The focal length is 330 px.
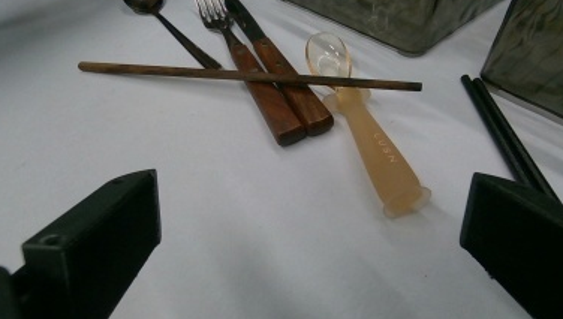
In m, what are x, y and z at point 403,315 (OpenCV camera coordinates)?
(0.045, 0.057, 0.120)

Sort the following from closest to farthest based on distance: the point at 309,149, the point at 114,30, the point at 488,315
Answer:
the point at 488,315
the point at 309,149
the point at 114,30

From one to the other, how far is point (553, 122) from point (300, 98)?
0.130m

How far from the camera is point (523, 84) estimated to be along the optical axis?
0.168 m

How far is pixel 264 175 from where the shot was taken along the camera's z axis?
0.550ft

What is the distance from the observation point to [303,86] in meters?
0.192

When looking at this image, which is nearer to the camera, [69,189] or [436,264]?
[436,264]

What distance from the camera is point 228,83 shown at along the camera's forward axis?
0.722 feet

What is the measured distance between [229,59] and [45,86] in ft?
0.486

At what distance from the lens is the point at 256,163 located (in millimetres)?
173

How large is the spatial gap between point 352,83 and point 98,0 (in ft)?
1.024

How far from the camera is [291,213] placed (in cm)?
15.2

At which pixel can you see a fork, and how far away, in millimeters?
[240, 60], 220 millimeters

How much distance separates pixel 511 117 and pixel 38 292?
0.205 metres

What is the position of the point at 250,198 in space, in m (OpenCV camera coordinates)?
(-0.015, 0.019, 0.160)

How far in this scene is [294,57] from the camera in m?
0.229

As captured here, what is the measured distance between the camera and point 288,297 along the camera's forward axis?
5.07 inches

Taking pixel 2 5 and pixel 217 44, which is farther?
pixel 2 5
